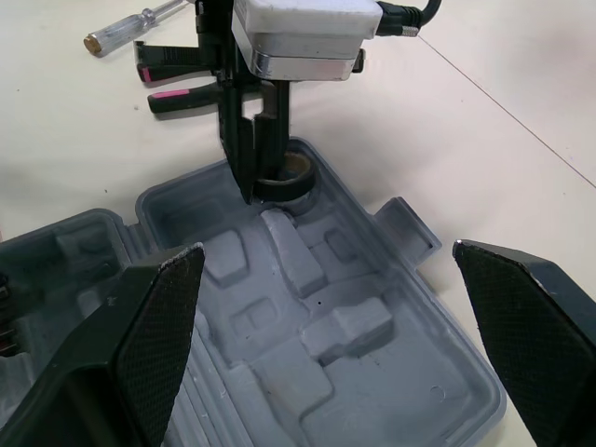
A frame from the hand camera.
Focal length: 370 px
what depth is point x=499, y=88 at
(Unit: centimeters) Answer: 32.5 centimeters.
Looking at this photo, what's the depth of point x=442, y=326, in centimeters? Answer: 18.8 centimeters.
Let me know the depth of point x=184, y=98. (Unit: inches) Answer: 10.7 inches.
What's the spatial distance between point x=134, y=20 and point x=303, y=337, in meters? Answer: 0.312 meters.
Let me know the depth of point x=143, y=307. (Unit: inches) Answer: 2.5 inches.
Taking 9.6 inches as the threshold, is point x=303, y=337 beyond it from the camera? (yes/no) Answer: No.
